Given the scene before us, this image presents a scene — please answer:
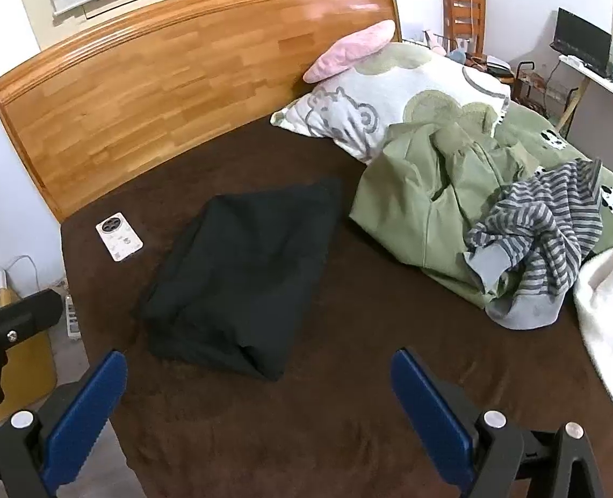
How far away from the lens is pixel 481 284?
0.526 meters

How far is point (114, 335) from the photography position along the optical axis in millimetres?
531

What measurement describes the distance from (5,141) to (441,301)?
1204 mm

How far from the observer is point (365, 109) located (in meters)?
0.818

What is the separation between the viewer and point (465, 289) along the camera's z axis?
0.566 m

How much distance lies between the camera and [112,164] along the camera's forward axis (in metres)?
0.788

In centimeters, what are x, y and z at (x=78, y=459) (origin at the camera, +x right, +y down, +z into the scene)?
(-6.3, 6.2, 6.3)

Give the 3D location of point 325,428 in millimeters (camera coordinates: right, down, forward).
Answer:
(37, 265, 441)

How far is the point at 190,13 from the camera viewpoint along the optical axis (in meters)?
0.701

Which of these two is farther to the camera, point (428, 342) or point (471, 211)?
point (471, 211)

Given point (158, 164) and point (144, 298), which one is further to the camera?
point (158, 164)

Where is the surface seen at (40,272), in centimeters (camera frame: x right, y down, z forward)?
(-97.2, 8.3, 92.6)

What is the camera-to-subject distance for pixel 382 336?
54.3 cm

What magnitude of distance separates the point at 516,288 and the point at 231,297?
521mm

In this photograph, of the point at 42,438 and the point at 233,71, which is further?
the point at 233,71

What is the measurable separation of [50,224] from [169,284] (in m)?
0.745

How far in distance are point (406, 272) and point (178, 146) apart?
0.724 meters

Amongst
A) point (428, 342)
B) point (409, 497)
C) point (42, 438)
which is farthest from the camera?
point (428, 342)

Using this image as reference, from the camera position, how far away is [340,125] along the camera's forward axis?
2.862 feet

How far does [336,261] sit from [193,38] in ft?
2.362

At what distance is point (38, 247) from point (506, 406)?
4.526 feet

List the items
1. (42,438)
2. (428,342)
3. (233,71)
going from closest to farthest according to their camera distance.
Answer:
(42,438) < (428,342) < (233,71)

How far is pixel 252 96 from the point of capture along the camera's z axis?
38.10 inches
